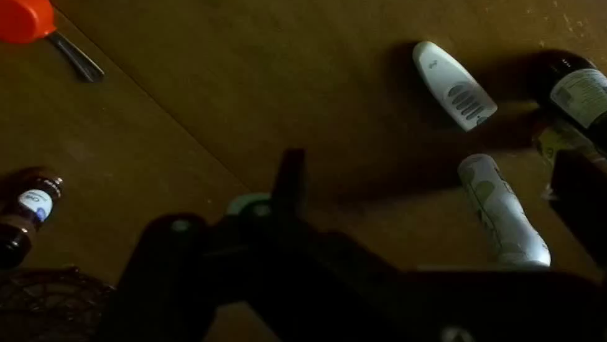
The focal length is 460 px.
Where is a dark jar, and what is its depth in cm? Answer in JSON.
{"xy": [17, 218], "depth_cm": 48.1}
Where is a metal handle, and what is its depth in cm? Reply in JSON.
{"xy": [78, 57], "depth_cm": 49.4}
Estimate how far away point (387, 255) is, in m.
0.700
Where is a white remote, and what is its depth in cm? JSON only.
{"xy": [453, 85], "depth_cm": 53.5}
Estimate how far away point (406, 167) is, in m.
0.615
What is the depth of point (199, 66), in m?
0.512
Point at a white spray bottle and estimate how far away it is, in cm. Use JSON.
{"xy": [502, 211], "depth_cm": 52.5}
